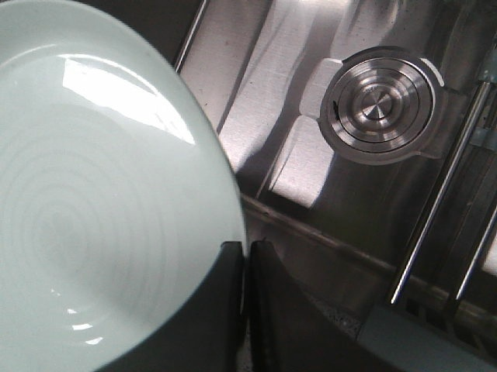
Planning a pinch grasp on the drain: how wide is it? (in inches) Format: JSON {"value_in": 4.8}
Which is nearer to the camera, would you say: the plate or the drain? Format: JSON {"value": "plate"}
